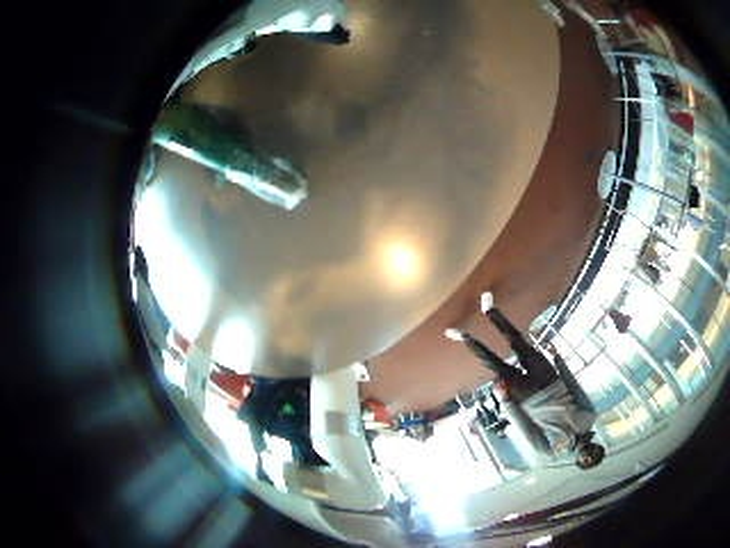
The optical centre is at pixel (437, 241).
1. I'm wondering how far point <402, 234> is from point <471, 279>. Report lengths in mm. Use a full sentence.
The real-world distance between point <471, 279> and point <402, 234> is approximately 1332 mm.
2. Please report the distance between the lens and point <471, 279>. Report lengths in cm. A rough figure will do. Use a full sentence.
Relative to the camera, point <471, 279> sits at a depth of 139 cm.
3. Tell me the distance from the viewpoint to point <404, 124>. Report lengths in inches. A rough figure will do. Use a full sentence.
From where the picture was taken, point <404, 124> is about 4 in away.
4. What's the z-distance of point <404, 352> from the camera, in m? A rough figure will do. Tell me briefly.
The distance between the lens and point <404, 352> is 1.51 m.
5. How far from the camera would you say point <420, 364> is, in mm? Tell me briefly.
Looking through the camera, point <420, 364> is about 1720 mm away.
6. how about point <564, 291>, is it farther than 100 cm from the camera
Yes.
